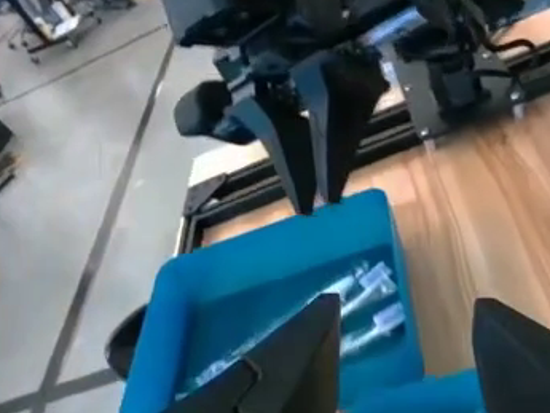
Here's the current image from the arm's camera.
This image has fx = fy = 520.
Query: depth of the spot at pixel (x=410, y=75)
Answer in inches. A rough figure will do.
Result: 26 in.
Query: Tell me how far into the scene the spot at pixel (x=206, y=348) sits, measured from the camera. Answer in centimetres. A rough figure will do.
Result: 53 cm.
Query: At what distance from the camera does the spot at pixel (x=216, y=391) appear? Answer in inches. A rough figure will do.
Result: 3 in.
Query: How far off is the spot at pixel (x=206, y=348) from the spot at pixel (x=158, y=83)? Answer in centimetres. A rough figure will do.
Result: 358 cm.
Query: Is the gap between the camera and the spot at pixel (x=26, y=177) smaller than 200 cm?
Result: No.
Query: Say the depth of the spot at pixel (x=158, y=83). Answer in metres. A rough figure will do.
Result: 3.89 m.
